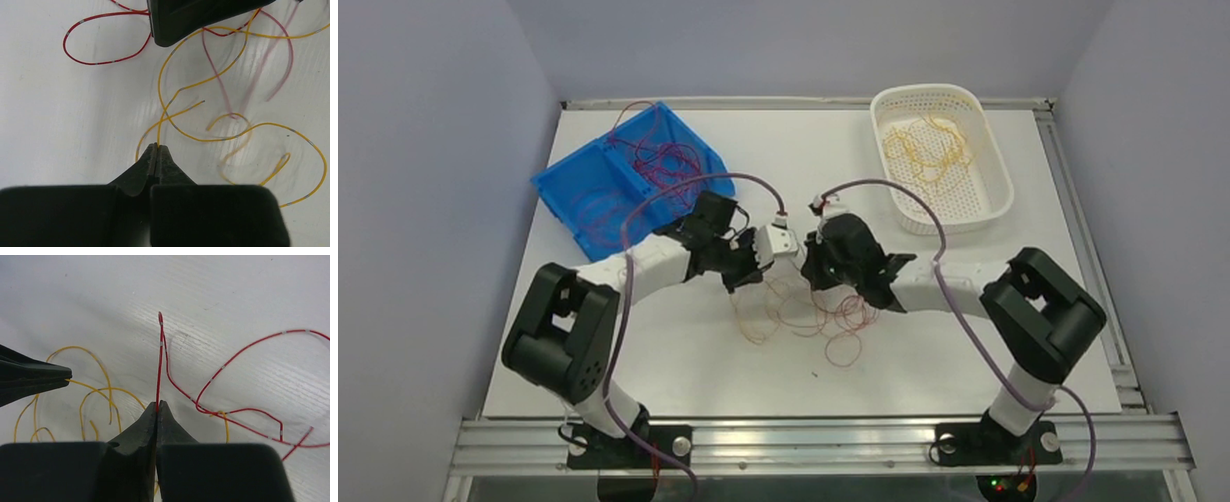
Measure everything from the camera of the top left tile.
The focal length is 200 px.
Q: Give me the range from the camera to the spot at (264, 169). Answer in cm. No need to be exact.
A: roughly 18 cm
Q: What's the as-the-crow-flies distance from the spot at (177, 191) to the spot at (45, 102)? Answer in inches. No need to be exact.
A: roughly 7 in
